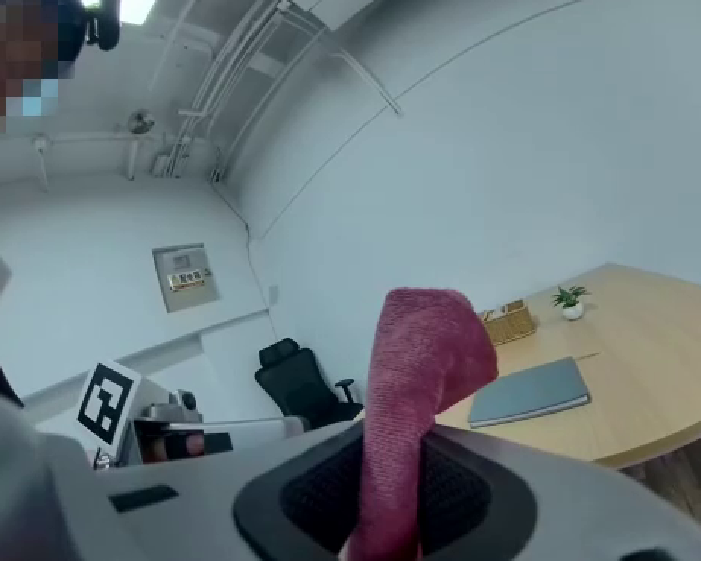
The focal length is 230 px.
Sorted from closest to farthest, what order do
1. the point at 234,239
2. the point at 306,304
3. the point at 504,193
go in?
the point at 504,193 → the point at 306,304 → the point at 234,239

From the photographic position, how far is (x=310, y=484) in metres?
0.06

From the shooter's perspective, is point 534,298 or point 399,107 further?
point 399,107

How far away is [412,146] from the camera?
1.28 meters

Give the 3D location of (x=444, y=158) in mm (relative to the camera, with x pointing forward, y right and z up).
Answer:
(1179, 515, 712)

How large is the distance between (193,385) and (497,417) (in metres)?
2.04

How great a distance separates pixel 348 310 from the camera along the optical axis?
176.1 cm

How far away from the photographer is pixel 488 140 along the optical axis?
3.331ft

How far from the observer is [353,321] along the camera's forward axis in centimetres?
174.6

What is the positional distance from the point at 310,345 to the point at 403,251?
126.9cm

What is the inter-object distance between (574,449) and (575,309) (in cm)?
47.5

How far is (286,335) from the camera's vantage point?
2.20 metres

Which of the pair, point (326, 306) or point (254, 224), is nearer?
point (326, 306)

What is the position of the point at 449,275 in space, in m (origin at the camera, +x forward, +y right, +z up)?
(1.253, 0.572, 0.035)

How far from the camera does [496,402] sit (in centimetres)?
34.9

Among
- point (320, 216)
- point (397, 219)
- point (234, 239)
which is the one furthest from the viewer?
point (234, 239)

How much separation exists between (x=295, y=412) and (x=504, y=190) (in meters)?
2.09

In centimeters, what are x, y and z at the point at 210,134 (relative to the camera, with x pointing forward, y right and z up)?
(202.2, -143.5, 148.0)

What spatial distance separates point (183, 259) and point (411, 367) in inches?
95.34

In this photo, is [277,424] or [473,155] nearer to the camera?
[277,424]

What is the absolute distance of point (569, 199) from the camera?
0.80m

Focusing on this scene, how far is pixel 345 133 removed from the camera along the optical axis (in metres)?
1.56

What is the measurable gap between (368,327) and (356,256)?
531 mm
